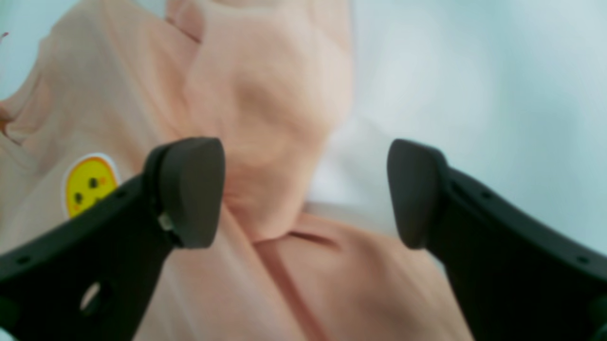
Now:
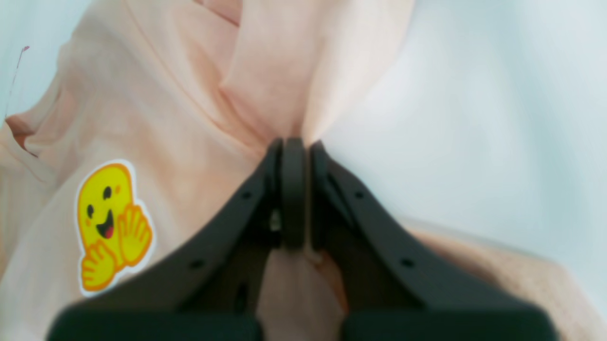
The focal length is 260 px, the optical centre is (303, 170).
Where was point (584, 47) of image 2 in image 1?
[447, 101]
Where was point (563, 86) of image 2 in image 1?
[432, 127]
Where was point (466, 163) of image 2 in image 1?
[370, 175]
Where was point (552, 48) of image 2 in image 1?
[428, 99]
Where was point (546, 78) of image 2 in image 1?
[423, 120]
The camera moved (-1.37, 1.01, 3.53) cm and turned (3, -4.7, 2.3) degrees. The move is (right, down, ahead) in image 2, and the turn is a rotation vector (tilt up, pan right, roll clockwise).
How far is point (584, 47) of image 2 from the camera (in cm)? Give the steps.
In image 1: (447, 101)
Lens distortion: too large to triangulate
Depth by eye ≈ 8.0 cm
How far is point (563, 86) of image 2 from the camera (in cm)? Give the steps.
In image 1: (432, 127)
Lens distortion: small
With the camera's turn undone = (432, 127) rotated by (-3, 4.7, -2.3) degrees = (457, 133)
Parallax in x = 457 − 563 = -106 px
Pixels from centre = 457 − 303 = 154 px
Depth = (focal length × move right − pixels from centre × move ahead) ÷ parallax = (260 × (-1.37) − 154 × 3.53) ÷ (-106) = (-356.2 − 543.62) ÷ (-106) = -899.82 ÷ (-106) = 8.5 cm
